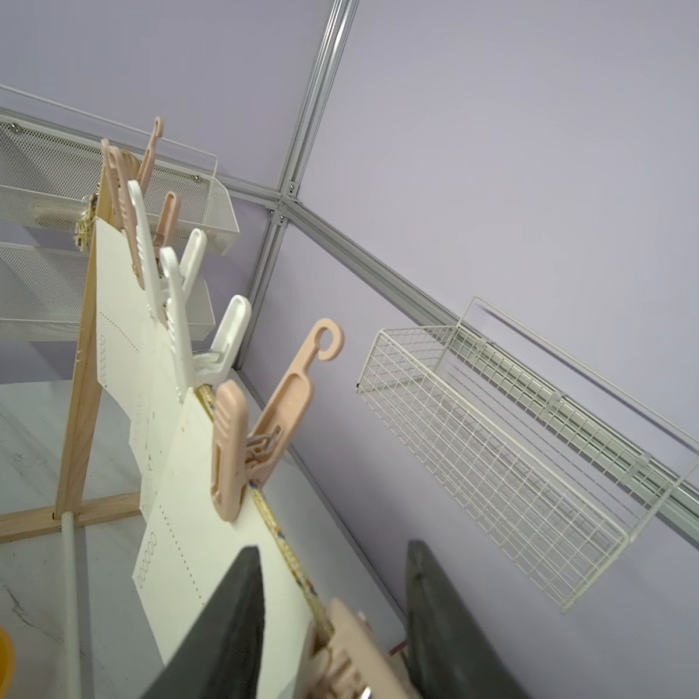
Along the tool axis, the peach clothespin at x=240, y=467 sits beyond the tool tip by 3.6 centimetres.
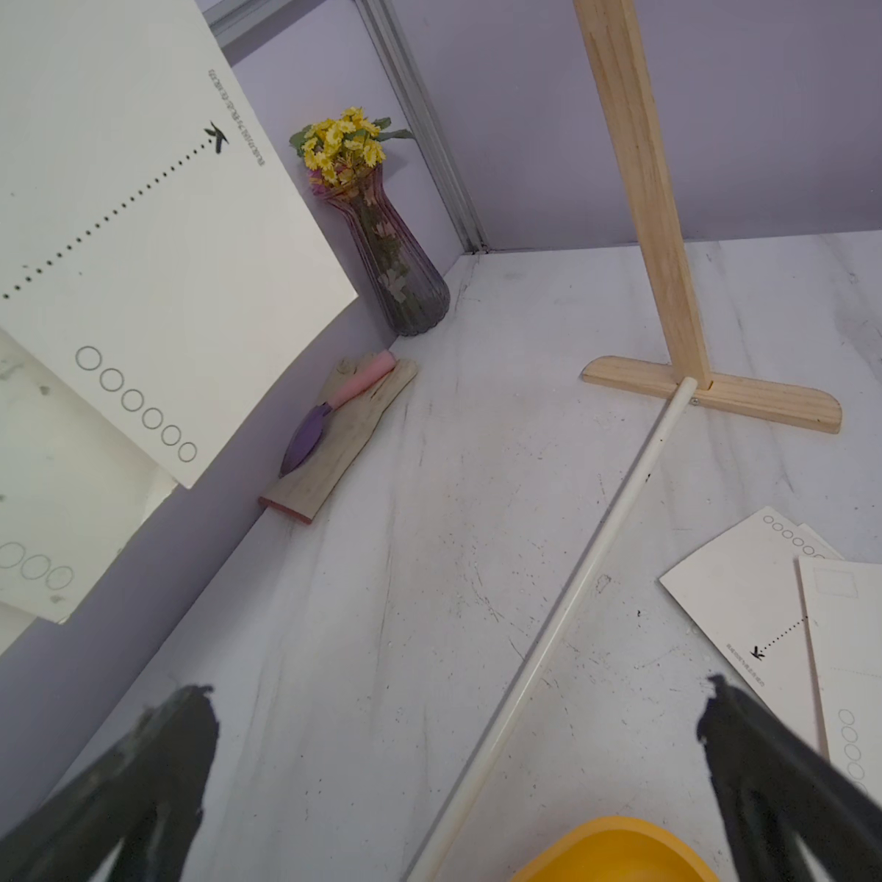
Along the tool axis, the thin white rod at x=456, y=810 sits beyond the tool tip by 12.4 centimetres.
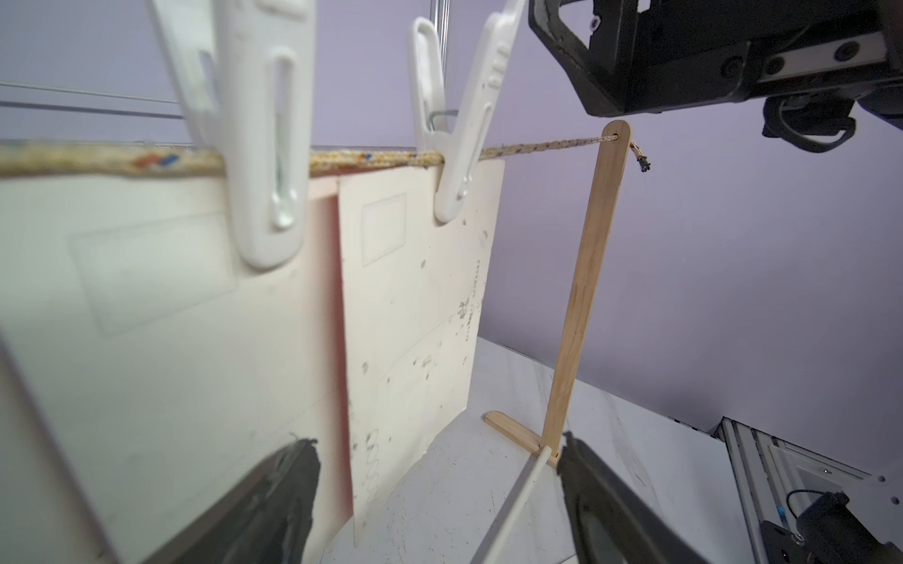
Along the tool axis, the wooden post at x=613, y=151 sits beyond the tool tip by 28.6 centimetres.
